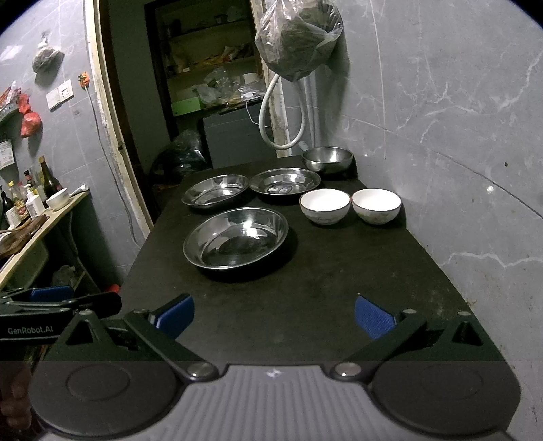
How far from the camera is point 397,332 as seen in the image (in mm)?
70

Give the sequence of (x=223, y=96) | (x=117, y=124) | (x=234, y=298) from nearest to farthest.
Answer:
(x=234, y=298) < (x=117, y=124) < (x=223, y=96)

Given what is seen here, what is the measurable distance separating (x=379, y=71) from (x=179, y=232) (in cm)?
48.3

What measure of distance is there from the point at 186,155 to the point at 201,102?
19.78 inches

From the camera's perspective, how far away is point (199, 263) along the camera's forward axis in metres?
0.34

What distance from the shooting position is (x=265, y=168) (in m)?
0.71

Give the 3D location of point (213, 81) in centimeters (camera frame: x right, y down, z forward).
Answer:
(-54.7, -135.9, 186.1)

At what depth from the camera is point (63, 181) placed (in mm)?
905

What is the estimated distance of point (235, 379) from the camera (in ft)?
0.17

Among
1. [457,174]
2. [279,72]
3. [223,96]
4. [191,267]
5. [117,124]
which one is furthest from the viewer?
[223,96]

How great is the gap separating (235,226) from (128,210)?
909 mm

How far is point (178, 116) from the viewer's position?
1937 millimetres

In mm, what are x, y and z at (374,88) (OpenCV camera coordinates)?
(182, -269, 374)

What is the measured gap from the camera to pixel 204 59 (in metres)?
1.72

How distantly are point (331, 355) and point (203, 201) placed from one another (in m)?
0.46

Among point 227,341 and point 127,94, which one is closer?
point 227,341

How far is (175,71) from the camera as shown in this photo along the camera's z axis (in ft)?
5.66

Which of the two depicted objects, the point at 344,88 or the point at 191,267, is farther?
the point at 344,88

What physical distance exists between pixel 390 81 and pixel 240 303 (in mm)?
401

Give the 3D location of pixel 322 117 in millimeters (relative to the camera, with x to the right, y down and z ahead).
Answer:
(157, -387, 749)

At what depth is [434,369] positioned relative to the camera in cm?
4.7

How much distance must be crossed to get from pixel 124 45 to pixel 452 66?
2.31m

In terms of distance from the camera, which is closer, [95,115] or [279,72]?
[279,72]
